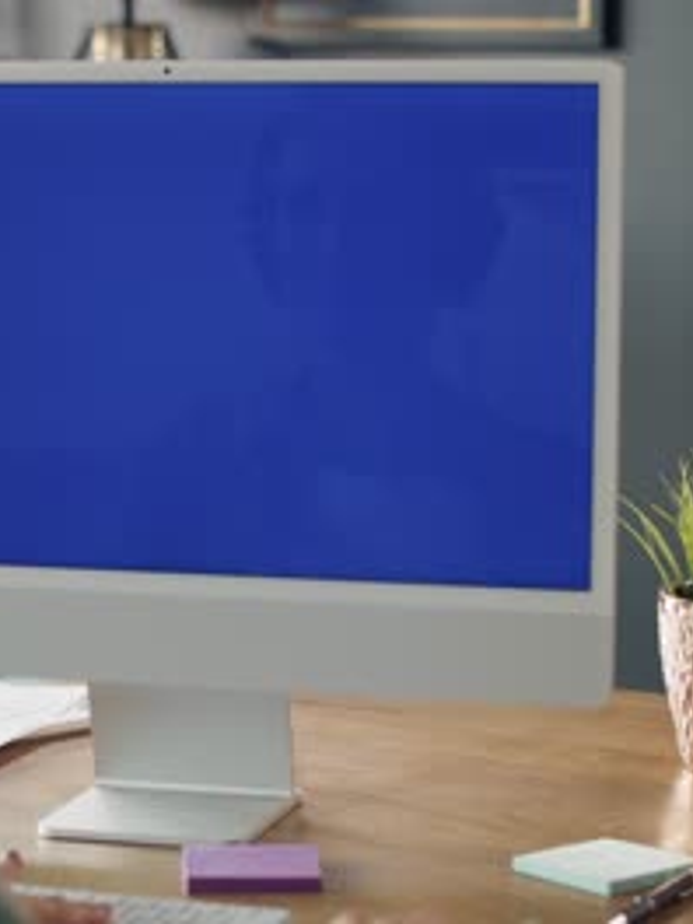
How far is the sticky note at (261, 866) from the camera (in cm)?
231.1
